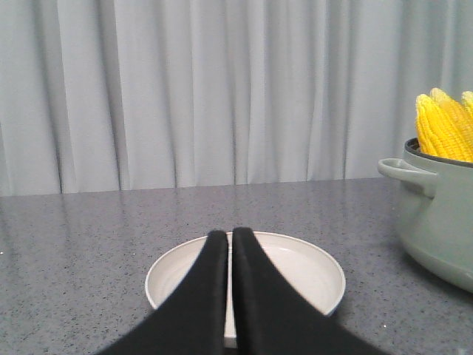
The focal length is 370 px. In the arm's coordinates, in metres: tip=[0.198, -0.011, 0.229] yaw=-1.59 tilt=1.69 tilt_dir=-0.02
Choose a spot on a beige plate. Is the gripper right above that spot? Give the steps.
Beige plate: at (310, 271)
Spot straight below the gripper: below the image
Offset right in the image ≈ 0.086 m
Offset up in the image ≈ 0.238 m
Image right, in the arm's axes = (cos(yaw), sin(yaw)) = (cos(-1.59), sin(-1.59)) = (-0.019, -1.000)
Image up, in the arm's axes = (-sin(yaw), cos(yaw)) = (1.000, -0.019)
Move = offset right × image right + offset up × image up = 0.086 × (-0.019, -1.000) + 0.238 × (1.000, -0.019) = (0.236, -0.091) m
Target = tip + move = (0.198, -0.011) + (0.236, -0.091) = (0.434, -0.102) m
Distance to move = √(0.236² + (-0.091)²) = 0.253 m
Lined up (within 0.02 m)? 0.253 ≥ 0.02, so no
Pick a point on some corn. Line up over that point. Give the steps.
Corn: at (444, 127)
Spot straight below the gripper: below the image
Offset right in the image ≈ 0.245 m
Offset up in the image ≈ 0.298 m
Image right, in the arm's axes = (cos(yaw), sin(yaw)) = (cos(-1.59), sin(-1.59)) = (-0.019, -1.000)
Image up, in the arm's axes = (-sin(yaw), cos(yaw)) = (1.000, -0.019)
Move = offset right × image right + offset up × image up = 0.245 × (-0.019, -1.000) + 0.298 × (1.000, -0.019) = (0.293, -0.251) m
Target = tip + move = (0.198, -0.011) + (0.293, -0.251) = (0.491, -0.262) m
Distance to move = √(0.293² + (-0.251)²) = 0.386 m
Already lined up (within 0.02 m)? 0.386 ≥ 0.02, so no
